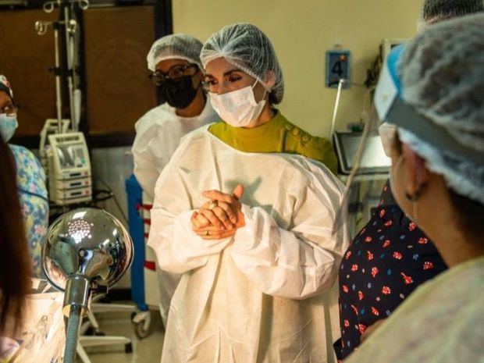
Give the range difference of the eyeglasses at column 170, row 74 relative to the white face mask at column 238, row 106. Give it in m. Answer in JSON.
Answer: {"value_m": 0.79}
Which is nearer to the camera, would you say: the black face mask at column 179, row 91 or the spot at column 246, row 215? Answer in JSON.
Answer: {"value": "spot at column 246, row 215"}
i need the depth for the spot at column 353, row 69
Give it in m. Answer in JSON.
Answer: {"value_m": 4.02}
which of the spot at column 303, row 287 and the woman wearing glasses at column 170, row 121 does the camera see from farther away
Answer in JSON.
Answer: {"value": "woman wearing glasses at column 170, row 121"}
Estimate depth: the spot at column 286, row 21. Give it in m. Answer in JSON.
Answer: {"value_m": 3.95}
